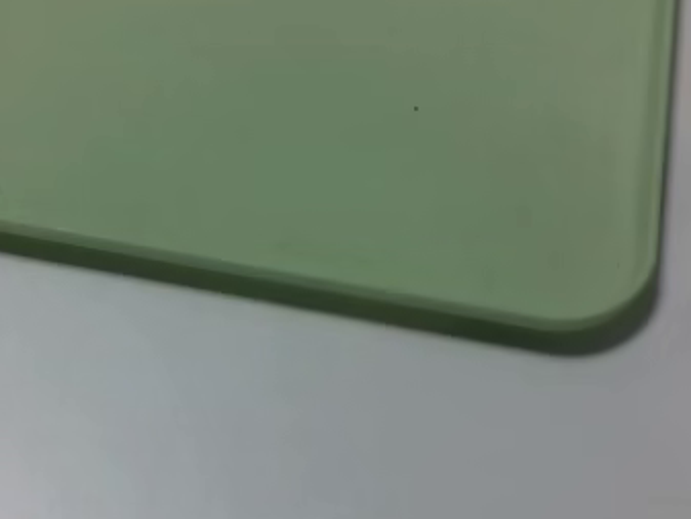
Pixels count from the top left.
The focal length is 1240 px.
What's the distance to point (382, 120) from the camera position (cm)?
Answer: 44.9 cm
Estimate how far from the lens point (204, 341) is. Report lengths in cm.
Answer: 39.6 cm
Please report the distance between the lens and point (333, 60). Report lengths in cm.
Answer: 46.3 cm
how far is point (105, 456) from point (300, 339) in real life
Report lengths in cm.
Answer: 7.2 cm
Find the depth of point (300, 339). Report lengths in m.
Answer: 0.398 m
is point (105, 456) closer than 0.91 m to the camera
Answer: yes
